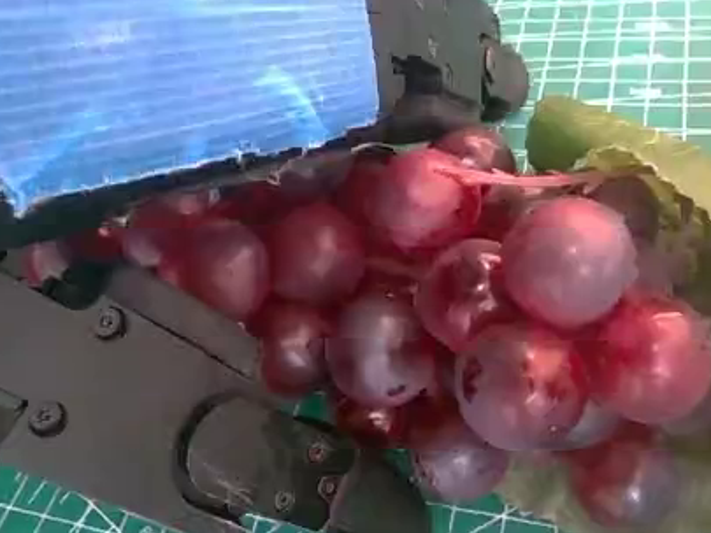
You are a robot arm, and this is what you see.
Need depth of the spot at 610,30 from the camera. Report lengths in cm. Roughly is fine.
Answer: The spot at 610,30 sits about 23 centimetres away.
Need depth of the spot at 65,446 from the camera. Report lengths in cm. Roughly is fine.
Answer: The spot at 65,446 sits about 8 centimetres away.
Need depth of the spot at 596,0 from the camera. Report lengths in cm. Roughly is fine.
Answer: The spot at 596,0 sits about 25 centimetres away.
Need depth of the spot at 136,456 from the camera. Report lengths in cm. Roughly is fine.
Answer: The spot at 136,456 sits about 9 centimetres away.
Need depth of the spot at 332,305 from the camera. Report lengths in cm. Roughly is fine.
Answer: The spot at 332,305 sits about 12 centimetres away.
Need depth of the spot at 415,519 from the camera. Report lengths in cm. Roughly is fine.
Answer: The spot at 415,519 sits about 13 centimetres away.
